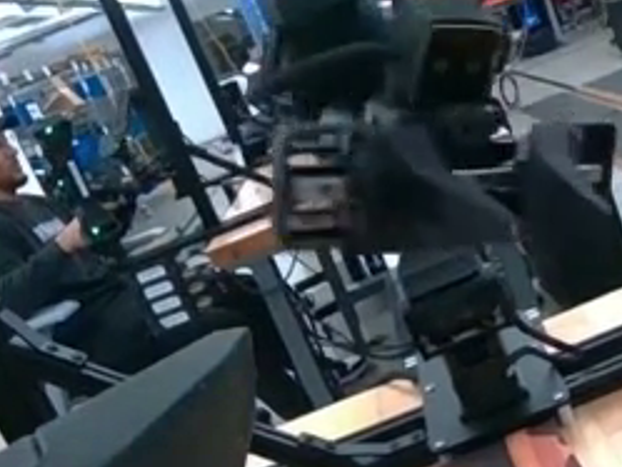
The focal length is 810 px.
Q: How far is point <216, 363> to point <375, 448>?
(A) 120 cm
(B) 64 cm
A: (B)
Q: For this image, determine the depth of point <473, 123>.
(A) 20 cm
(B) 39 cm
A: (B)
Q: Estimate how far from the lens point <605, 23> is.
(A) 1260 cm
(B) 565 cm
(C) 844 cm
A: (B)
Q: Quick one: point <11, 415> nearer the lens than point <216, 363>?
(A) No
(B) Yes
A: (A)
